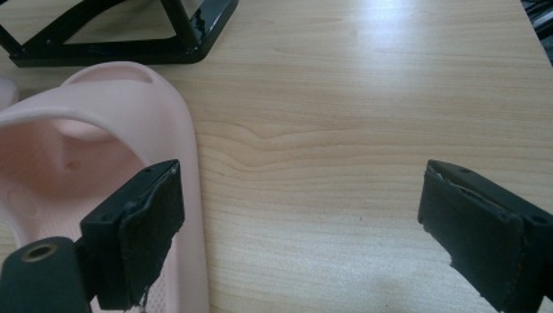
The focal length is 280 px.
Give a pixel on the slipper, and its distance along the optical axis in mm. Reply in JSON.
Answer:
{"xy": [85, 137], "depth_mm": 201}

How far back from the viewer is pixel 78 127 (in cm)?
19.7

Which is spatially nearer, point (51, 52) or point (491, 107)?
point (491, 107)

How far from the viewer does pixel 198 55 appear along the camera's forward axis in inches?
10.90

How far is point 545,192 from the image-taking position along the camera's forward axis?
147mm

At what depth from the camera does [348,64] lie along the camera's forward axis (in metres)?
0.237

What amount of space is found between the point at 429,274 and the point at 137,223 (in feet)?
0.432

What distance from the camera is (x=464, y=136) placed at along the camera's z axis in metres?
0.176

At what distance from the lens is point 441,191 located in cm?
8.1

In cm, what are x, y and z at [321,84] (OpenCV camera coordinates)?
(3.7, -5.8, 22.8)

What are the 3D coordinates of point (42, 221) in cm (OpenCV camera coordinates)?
(-13.9, 3.9, 16.7)

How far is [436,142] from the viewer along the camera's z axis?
0.177m

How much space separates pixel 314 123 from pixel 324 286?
0.359 feet

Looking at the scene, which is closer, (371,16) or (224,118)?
(224,118)

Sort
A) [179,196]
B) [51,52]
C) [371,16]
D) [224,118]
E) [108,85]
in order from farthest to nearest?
[51,52]
[371,16]
[224,118]
[108,85]
[179,196]

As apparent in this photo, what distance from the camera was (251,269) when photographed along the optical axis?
15.1cm

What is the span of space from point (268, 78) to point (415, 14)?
0.152 m
